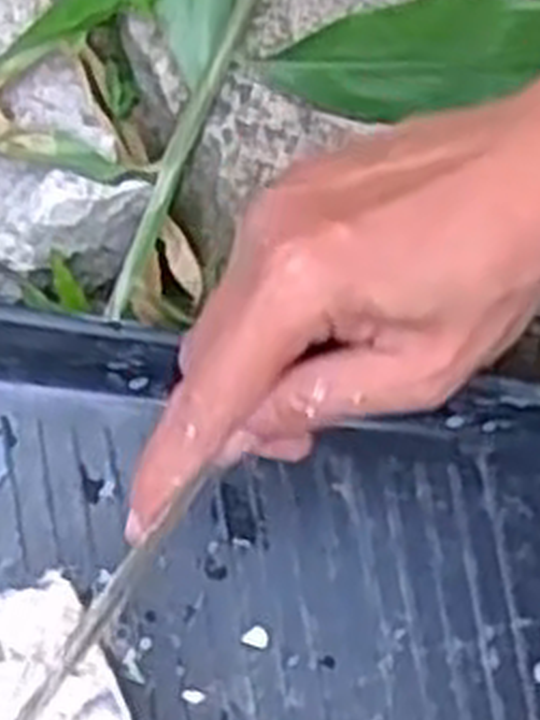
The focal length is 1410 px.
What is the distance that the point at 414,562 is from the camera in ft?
1.651

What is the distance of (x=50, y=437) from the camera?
0.495 meters

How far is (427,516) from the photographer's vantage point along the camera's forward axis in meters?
0.507

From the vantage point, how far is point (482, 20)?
1.644 feet

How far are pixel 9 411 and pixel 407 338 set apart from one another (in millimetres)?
182

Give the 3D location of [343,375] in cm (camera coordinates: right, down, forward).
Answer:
(1.9, 0.4, 36.9)

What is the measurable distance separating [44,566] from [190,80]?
18.1 cm

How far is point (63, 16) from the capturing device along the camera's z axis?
520 mm

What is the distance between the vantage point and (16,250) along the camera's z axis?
1.692ft

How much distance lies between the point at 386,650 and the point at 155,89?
8.69 inches

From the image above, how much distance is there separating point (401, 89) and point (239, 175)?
64mm

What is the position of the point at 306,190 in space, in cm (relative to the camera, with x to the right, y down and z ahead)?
(0.9, -4.3, 36.7)

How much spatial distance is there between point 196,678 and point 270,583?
42 mm

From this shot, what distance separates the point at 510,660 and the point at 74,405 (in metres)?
0.179

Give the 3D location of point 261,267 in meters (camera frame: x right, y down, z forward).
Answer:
(-0.002, -0.023, 0.356)

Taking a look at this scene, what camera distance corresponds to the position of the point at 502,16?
0.501 metres

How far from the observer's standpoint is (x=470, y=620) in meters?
0.502

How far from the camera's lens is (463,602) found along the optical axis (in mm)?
503
